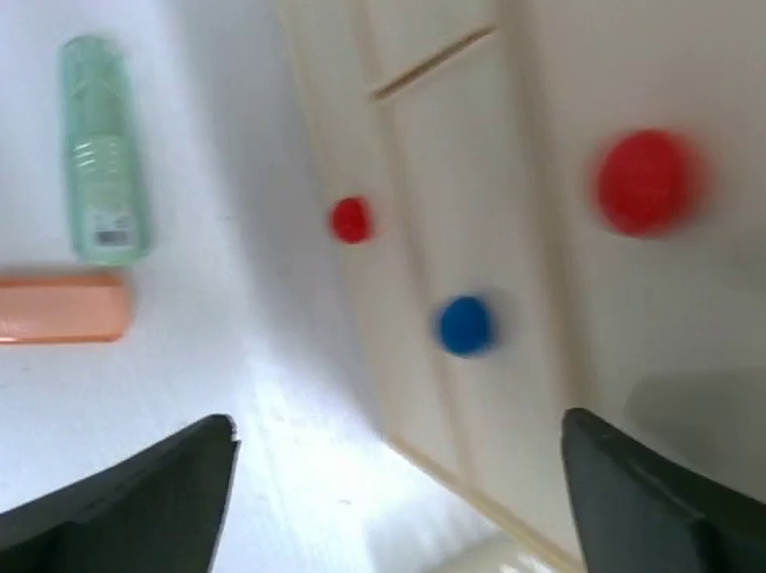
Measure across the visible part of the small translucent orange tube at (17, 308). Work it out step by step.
Real size ≈ 2.4 cm
Edge pixels: (17, 279), (19, 344)
Apparent size = √((19 − 17)² + (344 − 279)²) = 65 px
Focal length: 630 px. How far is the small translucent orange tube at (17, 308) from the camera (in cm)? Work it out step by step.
Distance from the camera = focal length × real size ÷ apparent size = 630 × 2.4 ÷ 65 = 23.3 cm
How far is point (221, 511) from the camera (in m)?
0.139
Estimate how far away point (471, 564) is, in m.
0.339
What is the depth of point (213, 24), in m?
0.258
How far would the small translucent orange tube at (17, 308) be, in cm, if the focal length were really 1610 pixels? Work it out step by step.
Distance from the camera = focal length × real size ÷ apparent size = 1610 × 2.4 ÷ 65 = 59.4 cm
